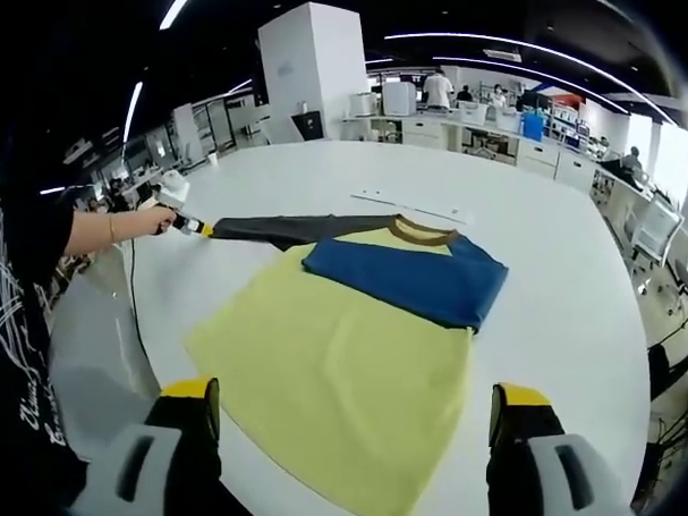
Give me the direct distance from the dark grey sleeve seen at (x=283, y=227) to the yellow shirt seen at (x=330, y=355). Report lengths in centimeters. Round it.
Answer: 32
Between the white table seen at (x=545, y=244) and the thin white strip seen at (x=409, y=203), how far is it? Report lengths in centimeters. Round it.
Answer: 32
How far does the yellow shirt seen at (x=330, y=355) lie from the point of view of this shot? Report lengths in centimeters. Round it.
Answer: 26
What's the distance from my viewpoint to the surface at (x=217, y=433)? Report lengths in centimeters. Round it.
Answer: 7
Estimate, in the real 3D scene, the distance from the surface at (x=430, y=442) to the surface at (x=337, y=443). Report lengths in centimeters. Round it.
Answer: 9
